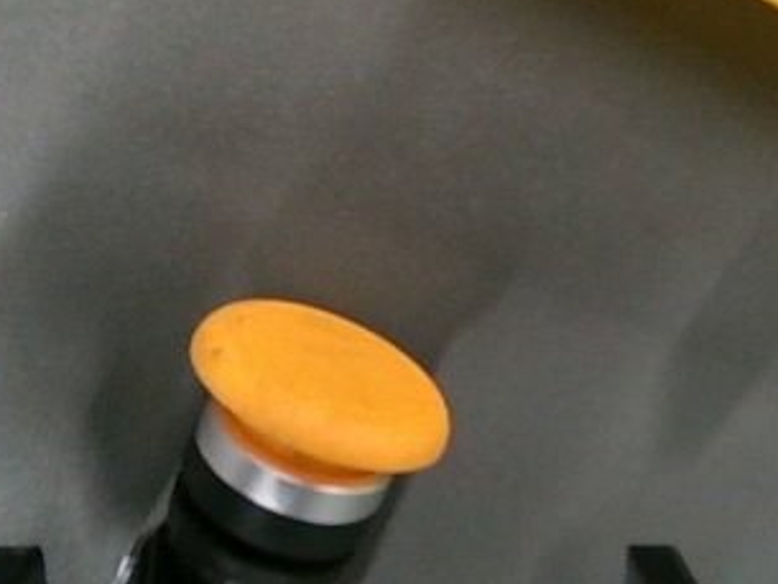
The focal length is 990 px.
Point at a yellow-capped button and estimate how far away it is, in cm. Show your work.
Pixel: (320, 394)
Edge pixels: (198, 334), (440, 455)
Span in the image = √((440 − 198)² + (455 − 334)²) = 271 px
Physical span ≈ 3.7 cm
Distance = focal length × physical span ÷ span in the image = 990 × 3.7 ÷ 271 = 13.5 cm
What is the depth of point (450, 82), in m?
0.150
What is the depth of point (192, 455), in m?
0.141
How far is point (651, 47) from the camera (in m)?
0.153
